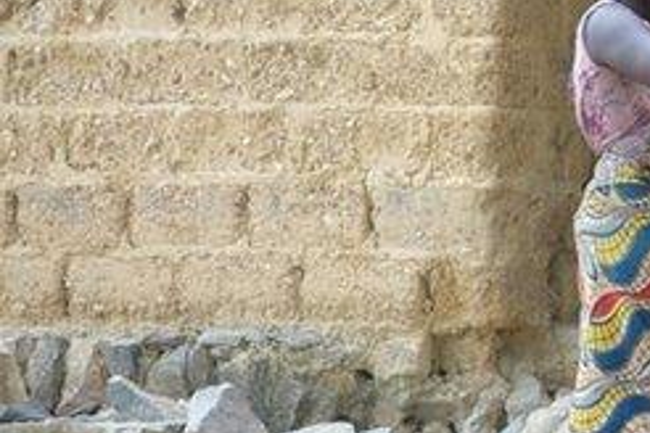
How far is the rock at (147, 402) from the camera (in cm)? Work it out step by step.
Opposite edges: (104, 391), (183, 422)
Physical span ≈ 24.5 cm
Apparent span = √((183 − 104)² + (422 − 391)²) = 85 px
Focal length ≈ 4700 px
Distance from the camera = focal length × physical span / apparent span = 4700 × 24.5 / 85 = 1354.7 cm
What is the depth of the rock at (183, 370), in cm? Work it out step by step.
Opposite edges: (147, 372), (212, 372)
Physical span ≈ 19.2 cm
Apparent span = 212 − 147 = 65 px
Distance from the camera = focal length × physical span / apparent span = 4700 × 19.2 / 65 = 1388.3 cm
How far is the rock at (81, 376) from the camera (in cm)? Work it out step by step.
Opposite edges: (91, 337), (77, 415)
Physical span ≈ 23.3 cm
Apparent span = √((91 − 77)² + (415 − 337)²) = 79 px
Distance from the camera = focal length × physical span / apparent span = 4700 × 23.3 / 79 = 1386.2 cm
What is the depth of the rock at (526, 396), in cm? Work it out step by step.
Opposite edges: (504, 411), (544, 385)
Physical span ≈ 13.5 cm
Apparent span = √((544 − 504)² + (411 − 385)²) = 48 px
Distance from the camera = focal length × physical span / apparent span = 4700 × 13.5 / 48 = 1321.9 cm
